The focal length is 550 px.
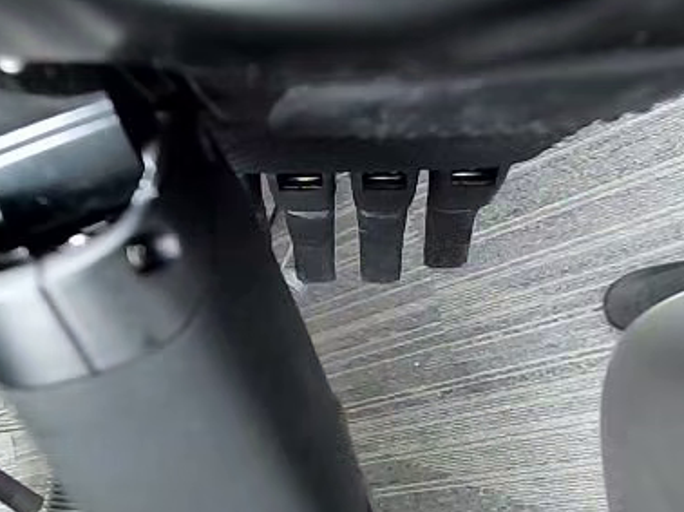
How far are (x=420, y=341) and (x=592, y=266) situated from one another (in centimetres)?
20.8

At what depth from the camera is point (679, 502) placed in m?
0.125

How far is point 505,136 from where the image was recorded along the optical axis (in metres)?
0.092

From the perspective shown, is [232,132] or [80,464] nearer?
[80,464]

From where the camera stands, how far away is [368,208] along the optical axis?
0.482 feet

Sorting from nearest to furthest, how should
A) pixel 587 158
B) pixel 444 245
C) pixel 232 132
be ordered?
pixel 232 132
pixel 444 245
pixel 587 158

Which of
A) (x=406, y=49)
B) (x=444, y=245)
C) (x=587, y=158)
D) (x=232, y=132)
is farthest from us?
(x=587, y=158)

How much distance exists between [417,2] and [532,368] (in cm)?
59.7

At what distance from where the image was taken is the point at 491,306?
615mm

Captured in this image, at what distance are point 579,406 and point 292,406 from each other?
58.0cm

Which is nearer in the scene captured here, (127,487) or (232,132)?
(127,487)

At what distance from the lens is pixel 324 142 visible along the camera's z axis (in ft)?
0.288

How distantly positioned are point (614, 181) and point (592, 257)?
0.255 ft

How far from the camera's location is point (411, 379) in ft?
2.155

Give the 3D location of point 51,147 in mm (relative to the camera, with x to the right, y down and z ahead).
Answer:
(-27, -10, 53)

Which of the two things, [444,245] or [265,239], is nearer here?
[265,239]

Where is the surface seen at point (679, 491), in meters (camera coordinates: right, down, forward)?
(0.083, 0.057, 0.126)

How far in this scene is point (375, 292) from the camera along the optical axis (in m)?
0.689

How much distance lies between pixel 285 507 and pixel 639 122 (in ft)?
1.964

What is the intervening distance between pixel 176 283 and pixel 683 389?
14.0 centimetres

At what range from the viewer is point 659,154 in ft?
1.783

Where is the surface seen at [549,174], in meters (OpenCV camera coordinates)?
(0.220, -0.084, 0.593)

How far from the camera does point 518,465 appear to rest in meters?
0.588
